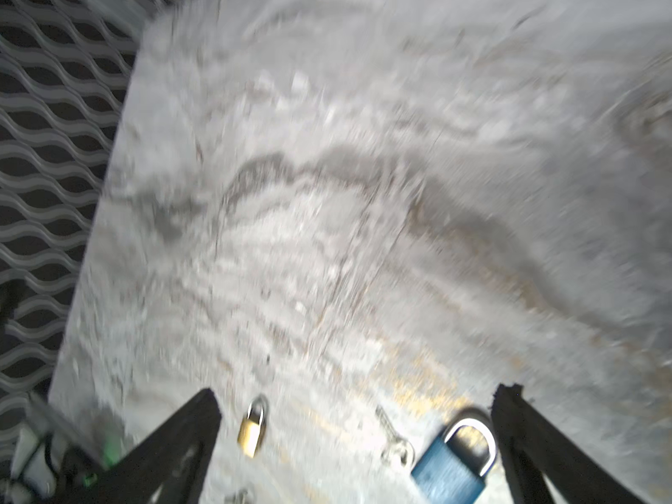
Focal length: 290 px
Operator: In the camera's view, which way would the blue padlock @ (450, 483) need to slide to line up with the brass padlock @ (249, 439): right or left?
Robot: Left.
Operator: If a vertical line swept across the image from left to right, which would it hit last: the blue padlock @ (450, 483) or the brass padlock @ (249, 439)?
Robot: The blue padlock.
